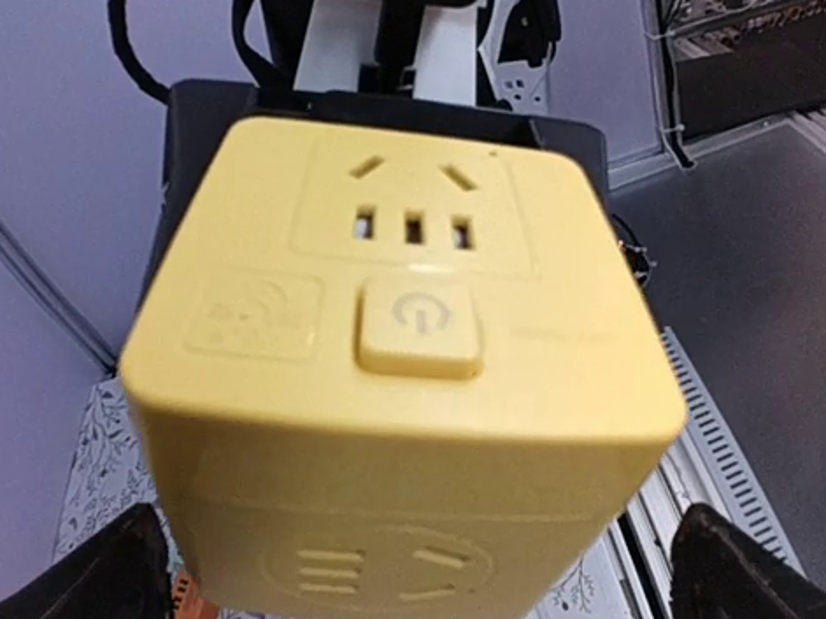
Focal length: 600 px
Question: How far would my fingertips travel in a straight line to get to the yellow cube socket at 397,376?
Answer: approx 2.1 in

